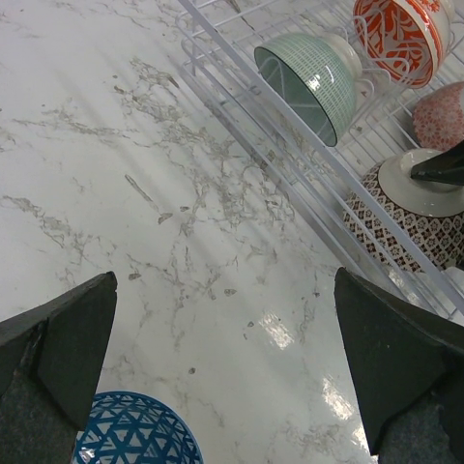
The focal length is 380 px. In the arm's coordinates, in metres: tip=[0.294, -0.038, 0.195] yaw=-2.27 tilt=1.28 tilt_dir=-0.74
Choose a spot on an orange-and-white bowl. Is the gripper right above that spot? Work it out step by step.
Orange-and-white bowl: pixel (404, 34)
Going straight down, the gripper lands at: (196, 339)
Error right in the image ~ 0.215 m
Error up in the image ~ 0.322 m
Image right, in the arm's axes = (cos(yaw), sin(yaw)) = (cos(-2.27), sin(-2.27)) = (-0.644, -0.765)
Image up, in the arm's axes = (-sin(yaw), cos(yaw)) = (0.765, -0.644)
Move = error right * image right + error up * image up = 0.215 * (-0.644, -0.765) + 0.322 * (0.765, -0.644) = (0.108, -0.372) m
Target = tip + move = (0.294, -0.038) + (0.108, -0.372) = (0.402, -0.410) m
Distance to move = sqrt(0.108**2 + (-0.372)**2) = 0.387 m
Lined up (within 0.02 m)? 0.387 >= 0.02, so no
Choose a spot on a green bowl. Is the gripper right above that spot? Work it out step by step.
Green bowl: pixel (310, 70)
Going straight down, the gripper lands at: (196, 339)
Error right in the image ~ 0.075 m
Error up in the image ~ 0.187 m
Image right, in the arm's axes = (cos(yaw), sin(yaw)) = (cos(-2.27), sin(-2.27)) = (-0.644, -0.765)
Image up, in the arm's axes = (-sin(yaw), cos(yaw)) = (0.765, -0.644)
Move = error right * image right + error up * image up = 0.075 * (-0.644, -0.765) + 0.187 * (0.765, -0.644) = (0.095, -0.178) m
Target = tip + move = (0.294, -0.038) + (0.095, -0.178) = (0.389, -0.216) m
Distance to move = sqrt(0.095**2 + (-0.178)**2) = 0.202 m
Lined up (within 0.02 m)? 0.202 >= 0.02, so no
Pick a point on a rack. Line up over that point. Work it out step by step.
Rack: pixel (316, 174)
Going straight down, the gripper lands at: (196, 339)
Error right in the image ~ 0.121 m
Error up in the image ~ 0.171 m
Image right, in the arm's axes = (cos(yaw), sin(yaw)) = (cos(-2.27), sin(-2.27)) = (-0.644, -0.765)
Image up, in the arm's axes = (-sin(yaw), cos(yaw)) = (0.765, -0.644)
Move = error right * image right + error up * image up = 0.121 * (-0.644, -0.765) + 0.171 * (0.765, -0.644) = (0.053, -0.203) m
Target = tip + move = (0.294, -0.038) + (0.053, -0.203) = (0.347, -0.241) m
Distance to move = sqrt(0.053**2 + (-0.203)**2) = 0.210 m
Already lined up (within 0.02 m)? 0.210 >= 0.02, so no
